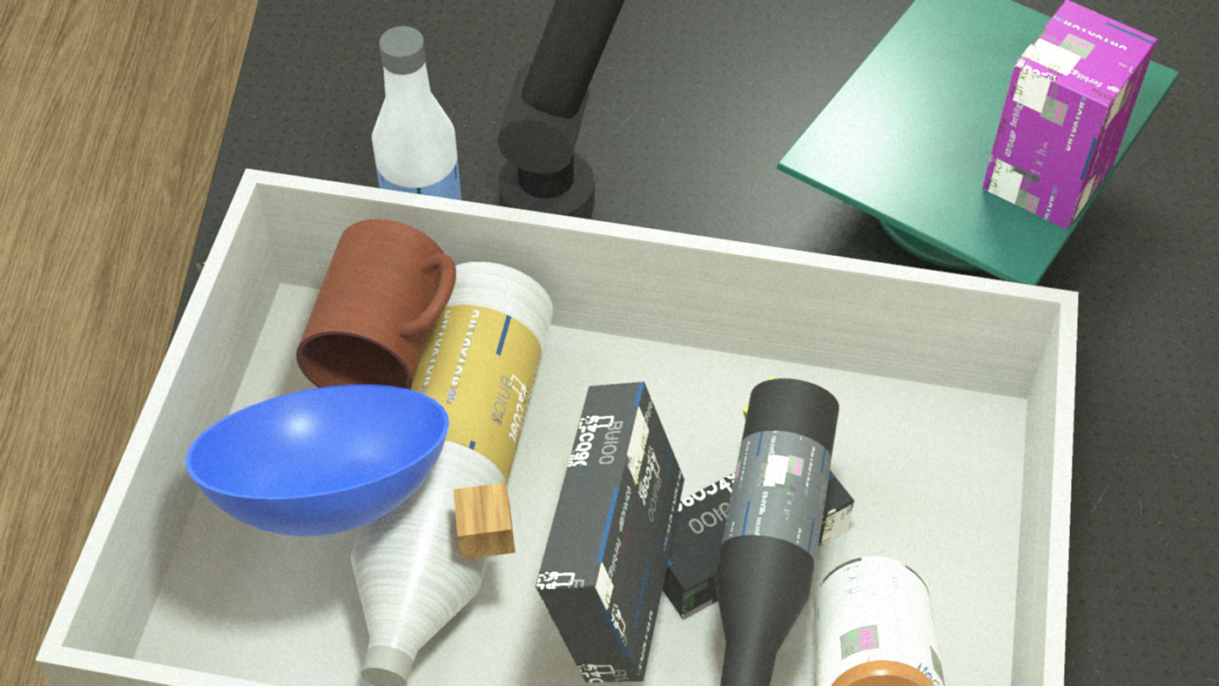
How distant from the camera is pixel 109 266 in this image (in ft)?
7.561

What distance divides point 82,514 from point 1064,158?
1336mm

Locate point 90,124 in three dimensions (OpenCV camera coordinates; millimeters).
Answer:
(-742, -314, 2461)

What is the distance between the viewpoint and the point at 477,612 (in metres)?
1.170

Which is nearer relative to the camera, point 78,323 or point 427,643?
point 427,643

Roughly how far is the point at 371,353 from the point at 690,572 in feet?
0.922

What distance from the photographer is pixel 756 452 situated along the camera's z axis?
1102 mm

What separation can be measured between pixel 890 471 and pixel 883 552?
0.222 feet

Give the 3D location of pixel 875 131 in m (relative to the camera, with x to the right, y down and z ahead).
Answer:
(0.202, -0.161, 1.307)

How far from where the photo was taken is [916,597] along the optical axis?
1090 millimetres

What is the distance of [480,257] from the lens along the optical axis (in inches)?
49.85

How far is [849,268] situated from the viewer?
1200 mm

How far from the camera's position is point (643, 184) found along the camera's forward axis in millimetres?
1407

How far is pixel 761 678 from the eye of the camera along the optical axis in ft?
3.395

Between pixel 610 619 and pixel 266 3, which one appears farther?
pixel 266 3

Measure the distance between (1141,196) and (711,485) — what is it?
477 millimetres

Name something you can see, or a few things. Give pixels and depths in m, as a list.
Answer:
- mug (375, 305): 1.159 m
- bowl (319, 457): 1.162 m

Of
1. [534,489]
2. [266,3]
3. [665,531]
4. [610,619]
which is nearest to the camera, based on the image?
[610,619]
